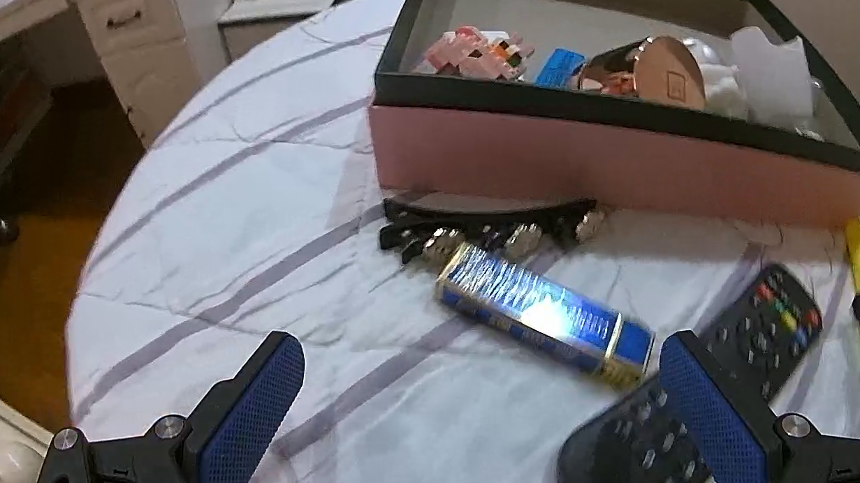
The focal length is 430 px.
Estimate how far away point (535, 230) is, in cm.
17.1
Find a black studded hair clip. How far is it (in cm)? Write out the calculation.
Position in the image: (432, 234)
Edges: (379, 233), (594, 234)
Size in pixels = sqrt((594 - 379)^2 + (234 - 233)^2) = 215 px
Actual size: about 8.9 cm
Distance = focal length * actual size / size in pixels = 430 * 8.9 / 215 = 17.8 cm
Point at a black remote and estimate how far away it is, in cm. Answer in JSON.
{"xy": [629, 467], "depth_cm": 11.0}
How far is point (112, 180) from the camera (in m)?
1.065
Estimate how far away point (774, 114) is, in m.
0.190
